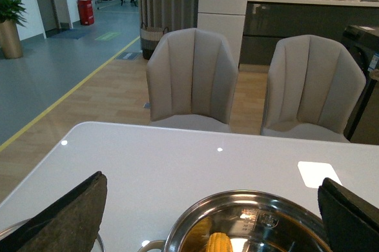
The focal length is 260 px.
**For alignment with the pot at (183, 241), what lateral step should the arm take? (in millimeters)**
15 mm to the left

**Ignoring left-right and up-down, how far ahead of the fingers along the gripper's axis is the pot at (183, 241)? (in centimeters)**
14 cm

